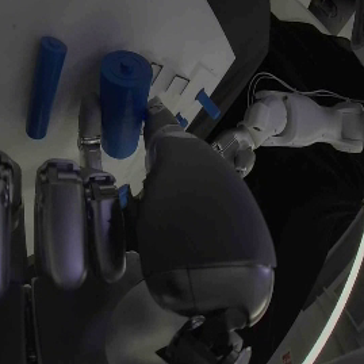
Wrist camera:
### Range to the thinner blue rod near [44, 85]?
about 7 centimetres

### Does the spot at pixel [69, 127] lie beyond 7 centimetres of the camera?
yes

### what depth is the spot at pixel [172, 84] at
about 17 centimetres

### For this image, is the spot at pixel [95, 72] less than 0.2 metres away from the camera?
yes

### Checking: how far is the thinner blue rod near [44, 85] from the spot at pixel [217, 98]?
about 45 centimetres

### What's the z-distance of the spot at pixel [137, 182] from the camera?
about 42 centimetres

